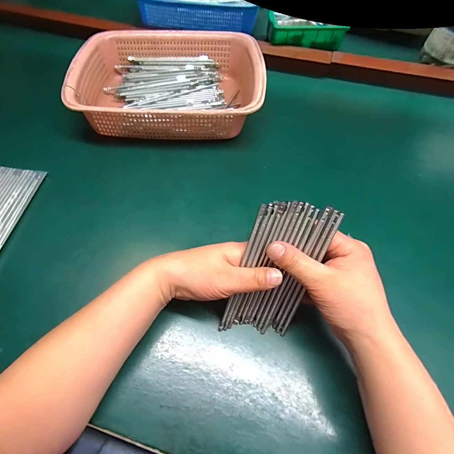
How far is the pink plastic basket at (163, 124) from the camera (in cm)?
45.7
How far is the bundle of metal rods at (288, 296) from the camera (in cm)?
25.9
